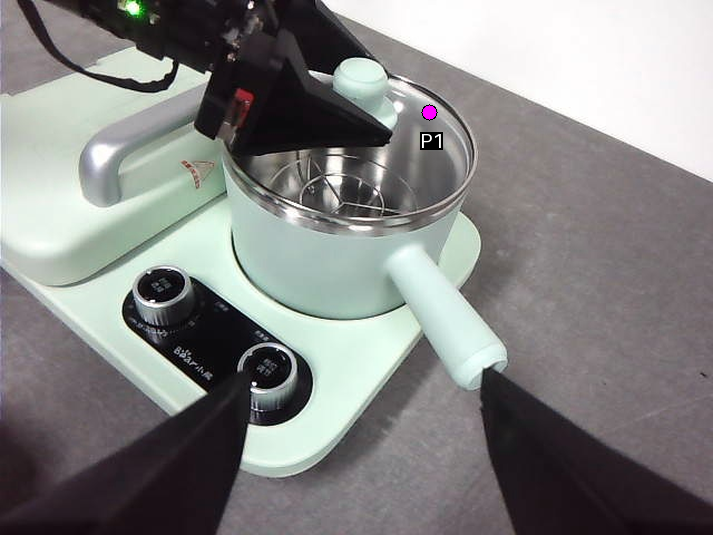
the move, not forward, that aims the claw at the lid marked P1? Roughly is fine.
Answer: Correction is 42 millimeters right and 46 millimeters up.
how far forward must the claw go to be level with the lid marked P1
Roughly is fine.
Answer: Looks like 247 millimeters.
